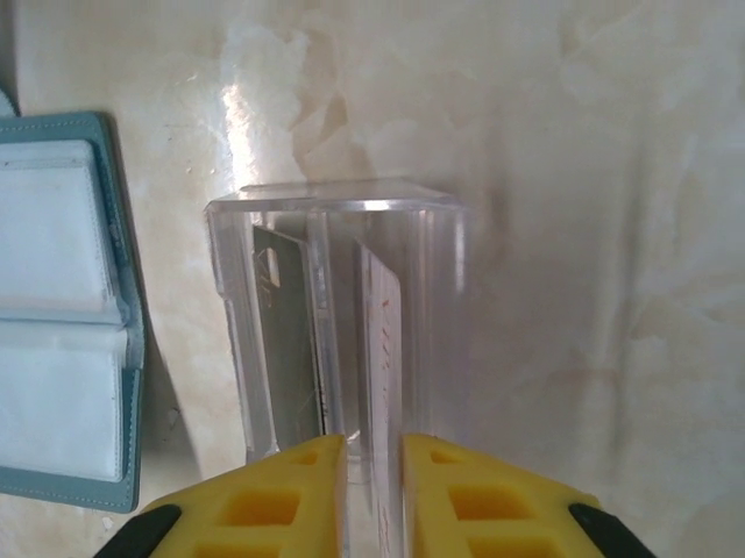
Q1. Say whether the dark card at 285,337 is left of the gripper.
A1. Yes.

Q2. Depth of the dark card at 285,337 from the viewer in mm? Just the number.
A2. 165

